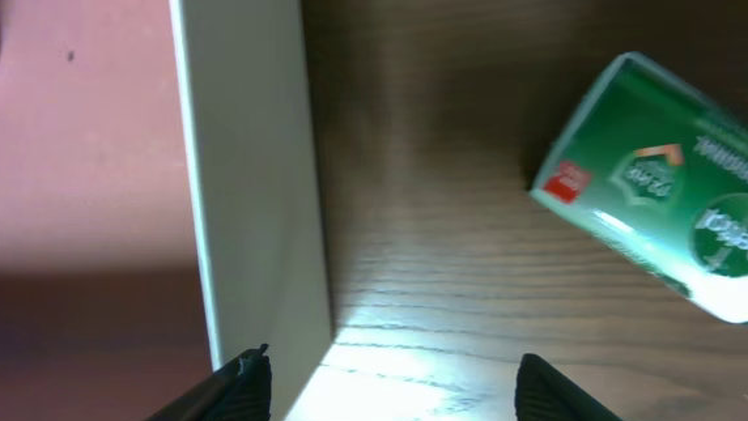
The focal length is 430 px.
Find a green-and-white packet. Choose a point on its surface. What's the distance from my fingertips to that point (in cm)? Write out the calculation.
Where the fingertips would meet: at (387, 388), depth ≈ 9.5 cm
Green-and-white packet: at (674, 190), depth ≈ 13.6 cm
Ahead = object depth − fingertip depth = 13.6 − 9.5 = 4.1 cm
Right of the fingertips ≈ 9.2 cm
Down from the fingertips ≈ -4.8 cm
Distance = √(ahead² + right² + down²) = √(4.1² + 9.2² + (-4.8)²) = 11.2 cm
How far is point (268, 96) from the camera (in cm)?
13.3
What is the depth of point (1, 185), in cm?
19.6
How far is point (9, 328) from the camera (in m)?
0.205
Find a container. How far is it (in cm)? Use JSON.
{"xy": [250, 181], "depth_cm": 11.9}
